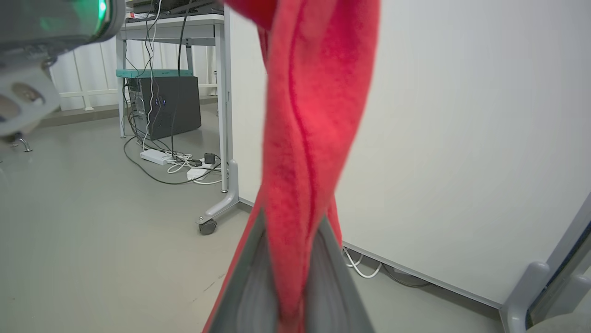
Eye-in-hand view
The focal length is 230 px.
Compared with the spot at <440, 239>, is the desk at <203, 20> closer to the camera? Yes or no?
No
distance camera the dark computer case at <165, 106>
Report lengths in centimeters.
177.0cm
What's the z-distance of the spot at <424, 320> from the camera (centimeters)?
60.9cm
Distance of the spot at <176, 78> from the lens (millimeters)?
1777mm
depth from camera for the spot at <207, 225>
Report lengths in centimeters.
84.4cm
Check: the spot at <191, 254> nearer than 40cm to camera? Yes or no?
No
